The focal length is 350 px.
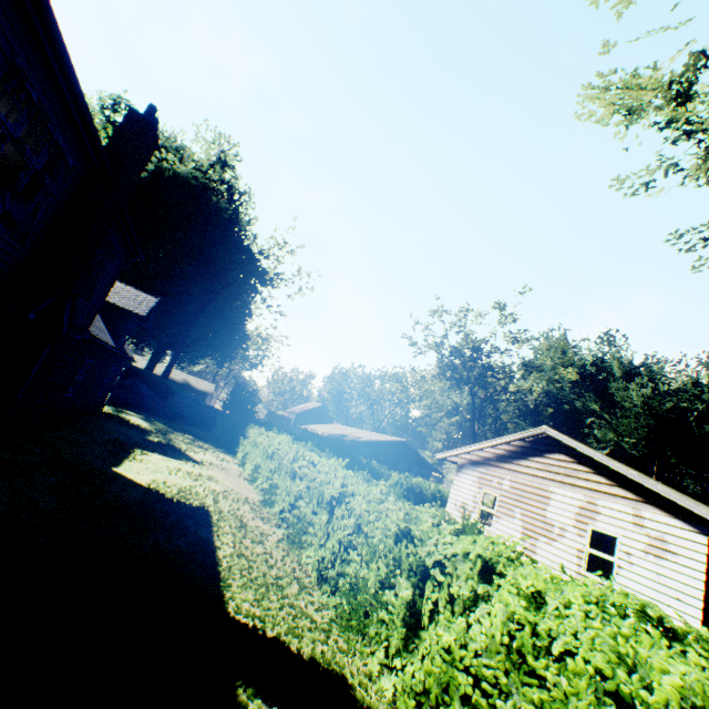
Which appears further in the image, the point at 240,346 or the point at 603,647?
the point at 240,346

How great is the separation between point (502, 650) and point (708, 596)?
10.2m

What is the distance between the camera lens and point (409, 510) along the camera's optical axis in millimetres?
6477

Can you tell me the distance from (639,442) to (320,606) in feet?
216

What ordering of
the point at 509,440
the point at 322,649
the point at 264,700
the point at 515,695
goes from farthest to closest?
the point at 509,440 → the point at 322,649 → the point at 264,700 → the point at 515,695

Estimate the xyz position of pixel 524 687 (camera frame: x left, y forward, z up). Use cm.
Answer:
(-163, 339, -318)

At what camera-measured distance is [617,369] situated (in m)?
60.1

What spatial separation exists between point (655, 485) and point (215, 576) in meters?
12.3

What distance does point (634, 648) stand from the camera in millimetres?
2906

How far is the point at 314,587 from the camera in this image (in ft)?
23.8

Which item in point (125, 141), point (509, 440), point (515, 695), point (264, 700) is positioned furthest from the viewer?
point (509, 440)

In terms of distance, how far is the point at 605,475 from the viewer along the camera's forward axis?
41.1ft

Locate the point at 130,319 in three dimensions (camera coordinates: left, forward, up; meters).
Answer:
(11.84, 18.70, 1.84)

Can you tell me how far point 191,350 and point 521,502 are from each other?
2430 inches

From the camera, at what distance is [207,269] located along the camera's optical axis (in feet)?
147

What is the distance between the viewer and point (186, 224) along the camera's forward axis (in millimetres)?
37094

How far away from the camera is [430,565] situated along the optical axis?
5.03 metres

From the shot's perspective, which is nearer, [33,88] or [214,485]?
[33,88]

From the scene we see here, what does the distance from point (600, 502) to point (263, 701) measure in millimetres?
12736

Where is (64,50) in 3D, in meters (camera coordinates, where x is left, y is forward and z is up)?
(4.36, 5.34, 4.58)

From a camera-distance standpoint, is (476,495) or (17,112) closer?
(17,112)

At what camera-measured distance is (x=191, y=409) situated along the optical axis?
112 ft

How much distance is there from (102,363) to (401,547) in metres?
16.8
